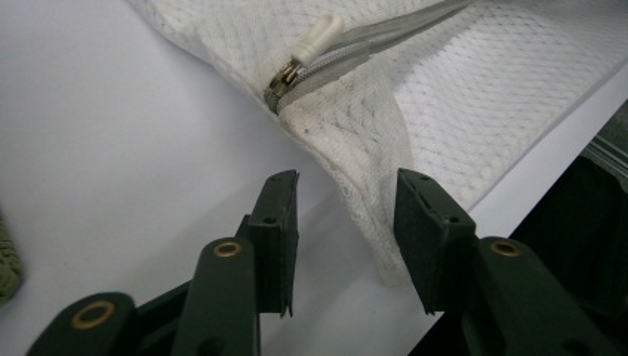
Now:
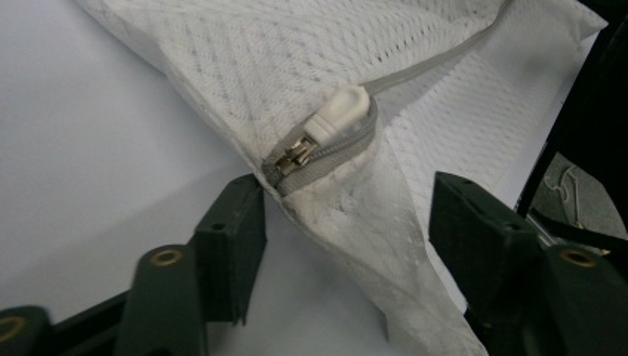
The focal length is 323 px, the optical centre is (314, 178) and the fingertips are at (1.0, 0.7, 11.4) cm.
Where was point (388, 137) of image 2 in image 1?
[402, 96]
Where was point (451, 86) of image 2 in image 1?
[482, 39]
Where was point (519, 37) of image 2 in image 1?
out of view
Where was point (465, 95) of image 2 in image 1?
[503, 49]
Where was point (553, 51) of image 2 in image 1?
out of view
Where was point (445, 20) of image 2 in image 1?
out of view
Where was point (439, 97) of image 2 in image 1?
[466, 51]
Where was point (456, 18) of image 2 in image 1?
out of view
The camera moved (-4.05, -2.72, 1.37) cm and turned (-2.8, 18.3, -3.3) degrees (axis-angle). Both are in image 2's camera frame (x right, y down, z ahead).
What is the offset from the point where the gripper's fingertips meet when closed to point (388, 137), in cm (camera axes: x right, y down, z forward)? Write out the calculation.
Match in image 1: (402, 96)
Lens distortion: small
With the camera's turn undone = (402, 96) rotated by (2.8, -18.3, 3.3) degrees = (302, 84)
Shift in x = 302 - 388 = -86 px
Pixels from centre = 302 - 314 = -12 px
Depth = (focal length * move right - pixels from centre * move ahead) / shift = (323 * (-4.05) - (-12) * 1.37) / (-86) = (-1308.15 - (-16.44)) / (-86) = -1291.71 / (-86) = 15.0 cm
Right of the camera = (x - centre x) * depth / focal length = (388 - 314) * 15.0 / 323 = 3.4 cm
Down from the camera = (y - centre y) * depth / focal length = (137 - 178) * 15.0 / 323 = -1.9 cm
From the fingertips = (right, down, depth) - fingertips = (3.4, -1.9, 15.0) - (1.0, 0.7, 11.4) = (2.4, -2.6, 3.6) cm
Would the fingertips close on that exact spot? no
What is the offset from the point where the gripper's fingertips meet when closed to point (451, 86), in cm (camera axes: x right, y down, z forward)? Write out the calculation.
Match in image 1: (482, 39)
Lens distortion: small
With the camera's turn undone = (482, 39) rotated by (2.8, -18.3, 3.3) degrees = (375, 42)
Shift in x = 375 - 451 = -76 px
Pixels from centre = 375 - 314 = 61 px
Depth = (focal length * move right - pixels from centre * move ahead) / shift = (323 * (-4.05) - 61 * 1.37) / (-76) = (-1308.15 - 83.57) / (-76) = -1391.72 / (-76) = 18.3 cm
Right of the camera = (x - centre x) * depth / focal length = (451 - 314) * 18.3 / 323 = 7.8 cm
Down from the camera = (y - centre y) * depth / focal length = (86 - 178) * 18.3 / 323 = -5.2 cm
From the fingertips = (right, down, depth) - fingertips = (7.8, -5.2, 18.3) - (1.0, 0.7, 11.4) = (6.8, -5.9, 6.9) cm
Would the fingertips close on that exact spot? no
